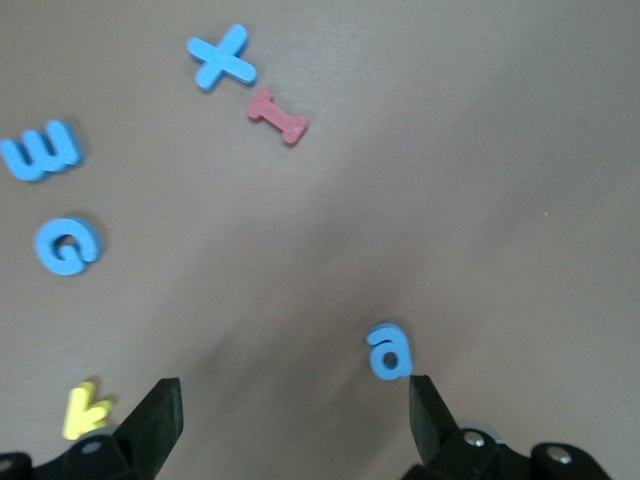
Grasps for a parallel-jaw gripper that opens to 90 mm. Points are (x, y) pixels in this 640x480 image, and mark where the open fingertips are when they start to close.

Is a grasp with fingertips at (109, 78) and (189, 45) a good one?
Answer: No

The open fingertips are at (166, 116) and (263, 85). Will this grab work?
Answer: No

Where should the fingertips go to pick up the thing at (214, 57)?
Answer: [[175, 70], [271, 52]]

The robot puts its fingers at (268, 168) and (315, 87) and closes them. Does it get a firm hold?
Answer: Yes

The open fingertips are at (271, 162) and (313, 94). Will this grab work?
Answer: Yes

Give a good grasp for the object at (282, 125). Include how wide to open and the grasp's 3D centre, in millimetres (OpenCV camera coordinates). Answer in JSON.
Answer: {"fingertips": [[252, 165], [307, 73]], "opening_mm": 59, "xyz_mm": [-23, -68, 214]}

